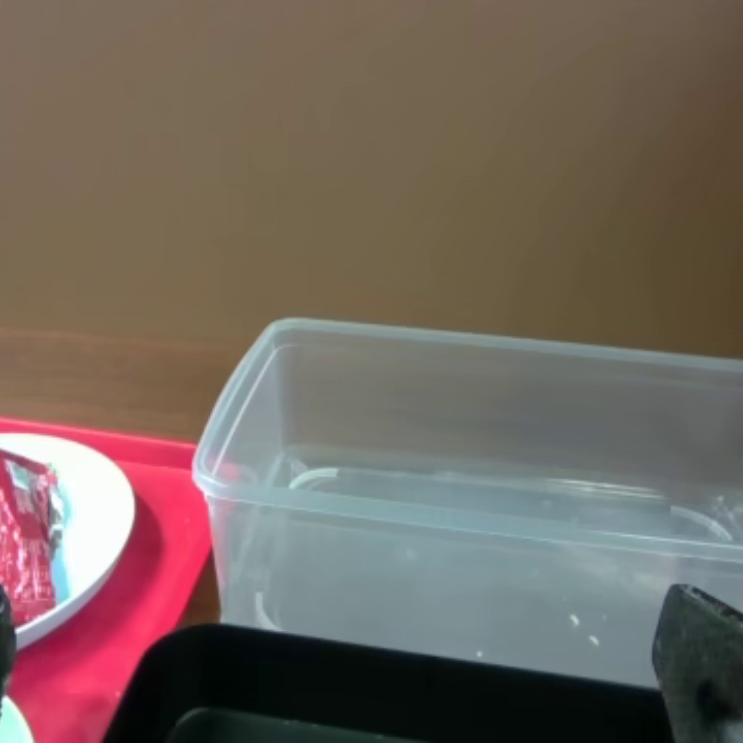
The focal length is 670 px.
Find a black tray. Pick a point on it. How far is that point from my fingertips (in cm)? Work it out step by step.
Where the fingertips would meet: at (332, 615), depth: about 9.5 cm
Black tray: at (238, 684), depth: about 27.8 cm
Ahead = object depth - fingertip depth = 27.8 - 9.5 = 18.3 cm
Right of the fingertips: about -4.0 cm
Down from the fingertips: about 9.6 cm
Straight-line distance = sqrt(ahead^2 + right^2 + down^2) = sqrt(18.3^2 + (-4.0)^2 + 9.6^2) = 21.0 cm
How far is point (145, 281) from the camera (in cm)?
61.6
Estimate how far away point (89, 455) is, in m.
0.41
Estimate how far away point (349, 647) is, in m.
0.27
